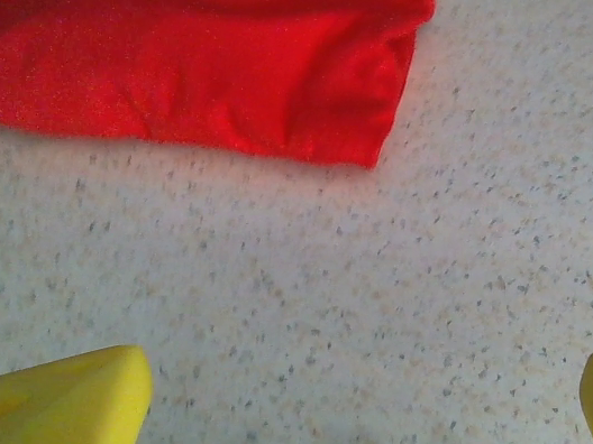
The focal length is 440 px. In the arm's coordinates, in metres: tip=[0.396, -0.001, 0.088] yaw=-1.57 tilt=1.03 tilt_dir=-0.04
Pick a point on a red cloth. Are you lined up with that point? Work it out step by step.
Red cloth: pixel (252, 49)
Going straight down, the gripper lands at: (352, 419)
Gap right in the image ≈ -0.048 m
Gap up in the image ≈ 0.143 m
Image right, in the arm's axes = (cos(yaw), sin(yaw)) = (cos(-1.57), sin(-1.57)) = (0.001, -1.000)
Image up, in the arm's axes = (-sin(yaw), cos(yaw)) = (1.000, 0.001)
Move = gap right × image right + gap up × image up = -0.048 × (0.001, -1.000) + 0.143 × (1.000, 0.001) = (0.143, 0.048) m
Goal = tip + move = (0.396, -0.001) + (0.143, 0.048) = (0.539, 0.047) m
Distance to move = √(0.143² + 0.048²) = 0.151 m
Lined up (within 0.02 m)? 0.151 ≥ 0.02, so no
